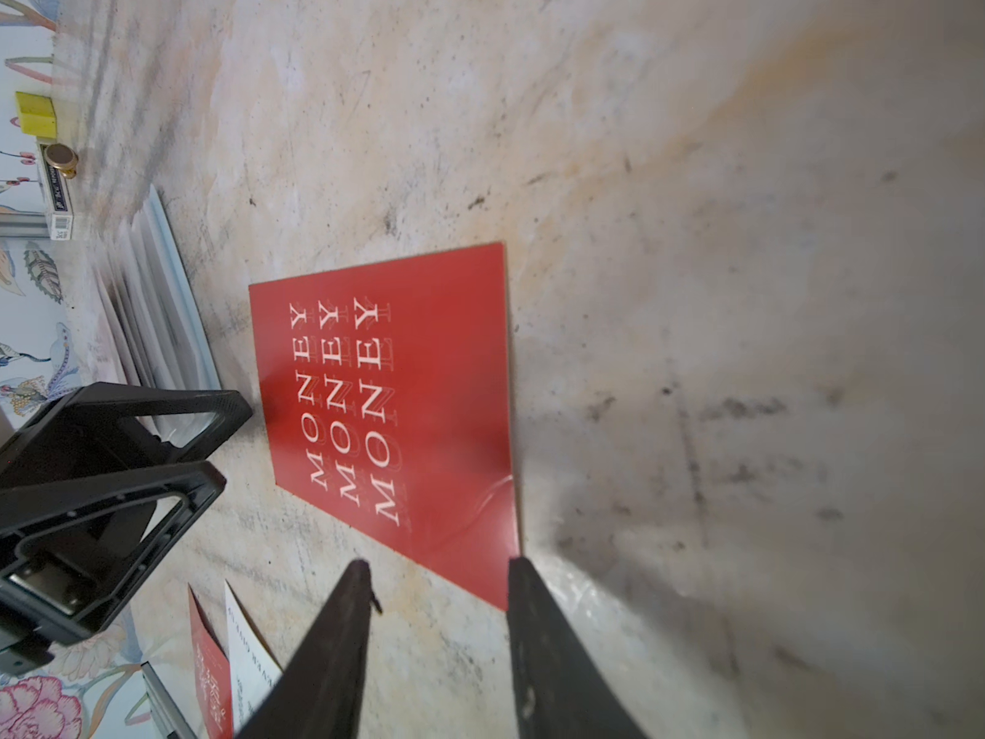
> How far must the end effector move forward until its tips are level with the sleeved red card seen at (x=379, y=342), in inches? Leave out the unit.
2.3
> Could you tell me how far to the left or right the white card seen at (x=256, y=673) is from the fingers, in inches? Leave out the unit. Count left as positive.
4.6
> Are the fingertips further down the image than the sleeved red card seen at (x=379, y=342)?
yes
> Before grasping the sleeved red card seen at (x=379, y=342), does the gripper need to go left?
yes
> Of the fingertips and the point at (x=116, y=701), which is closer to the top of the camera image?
the fingertips
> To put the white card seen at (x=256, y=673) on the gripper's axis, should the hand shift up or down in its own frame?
down
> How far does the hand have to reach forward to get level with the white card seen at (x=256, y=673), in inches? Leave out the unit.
3.5
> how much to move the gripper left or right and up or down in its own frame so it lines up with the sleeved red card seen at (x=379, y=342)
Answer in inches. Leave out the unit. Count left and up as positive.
0.8, 1.2
